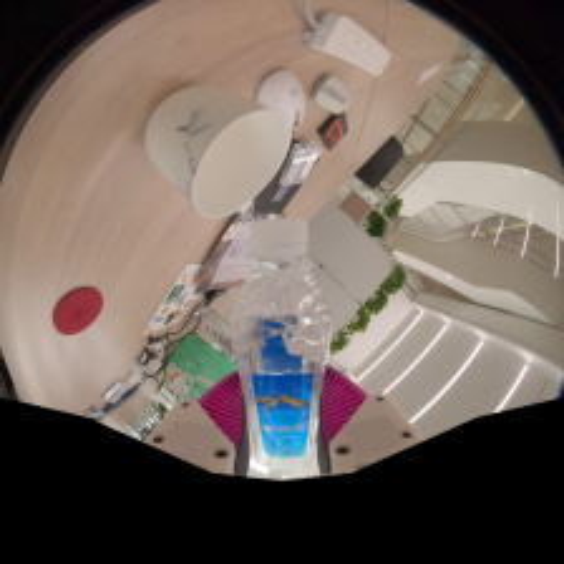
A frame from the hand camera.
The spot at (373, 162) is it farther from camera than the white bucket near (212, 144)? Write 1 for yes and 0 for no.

1

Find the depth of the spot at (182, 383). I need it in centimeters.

68.7 cm.

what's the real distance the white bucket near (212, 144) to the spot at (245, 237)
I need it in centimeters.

Roughly 37.2 cm in a straight line.

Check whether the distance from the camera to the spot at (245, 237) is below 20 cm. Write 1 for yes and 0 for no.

0

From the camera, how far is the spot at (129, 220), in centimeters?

About 19.0 cm from the camera.

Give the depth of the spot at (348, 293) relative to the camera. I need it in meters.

Its depth is about 2.895 m.

